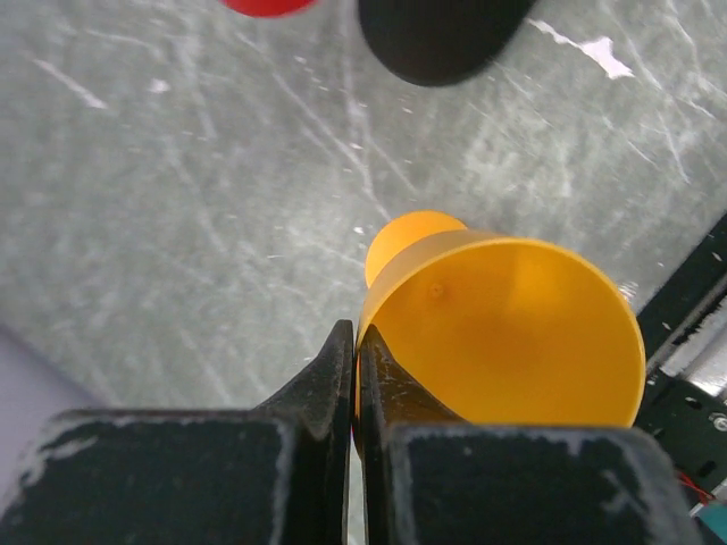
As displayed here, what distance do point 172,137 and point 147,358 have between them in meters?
0.220

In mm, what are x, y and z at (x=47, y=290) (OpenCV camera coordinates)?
(-336, 15, 470)

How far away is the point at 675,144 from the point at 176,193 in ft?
1.304

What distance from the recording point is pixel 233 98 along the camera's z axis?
0.376 m

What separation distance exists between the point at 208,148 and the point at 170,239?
9.4 centimetres

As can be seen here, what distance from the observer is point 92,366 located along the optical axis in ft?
1.547

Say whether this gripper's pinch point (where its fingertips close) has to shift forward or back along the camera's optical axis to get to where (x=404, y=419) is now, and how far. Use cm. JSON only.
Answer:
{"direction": "back", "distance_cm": 7.6}

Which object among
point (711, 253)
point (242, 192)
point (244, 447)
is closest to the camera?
point (244, 447)

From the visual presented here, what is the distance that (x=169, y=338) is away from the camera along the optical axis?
0.438 meters

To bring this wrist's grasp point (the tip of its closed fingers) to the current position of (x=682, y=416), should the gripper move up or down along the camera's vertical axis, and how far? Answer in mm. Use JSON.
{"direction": "down", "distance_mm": 83}

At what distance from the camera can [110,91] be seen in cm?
40.6

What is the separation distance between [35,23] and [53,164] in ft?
0.422

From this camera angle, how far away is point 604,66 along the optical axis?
0.983 feet

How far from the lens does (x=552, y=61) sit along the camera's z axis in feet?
1.010

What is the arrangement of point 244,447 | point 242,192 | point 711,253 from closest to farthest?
1. point 244,447
2. point 711,253
3. point 242,192

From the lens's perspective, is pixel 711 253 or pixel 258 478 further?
pixel 711 253

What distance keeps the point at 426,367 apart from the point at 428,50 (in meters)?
0.234

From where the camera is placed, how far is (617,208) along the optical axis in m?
0.313

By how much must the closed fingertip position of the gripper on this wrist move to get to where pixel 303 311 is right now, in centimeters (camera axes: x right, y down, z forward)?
(-5.3, 1.3, 24.4)

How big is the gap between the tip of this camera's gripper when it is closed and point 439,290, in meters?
0.068

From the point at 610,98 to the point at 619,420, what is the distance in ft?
0.837

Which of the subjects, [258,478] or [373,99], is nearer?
[258,478]

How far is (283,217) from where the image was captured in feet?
1.254

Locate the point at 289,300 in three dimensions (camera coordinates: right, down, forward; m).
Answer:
(-0.065, 0.022, 0.395)

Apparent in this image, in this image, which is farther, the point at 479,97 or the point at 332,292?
the point at 332,292

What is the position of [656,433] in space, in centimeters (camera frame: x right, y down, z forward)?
(21.7, 11.6, 32.5)

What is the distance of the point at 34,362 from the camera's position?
513 millimetres
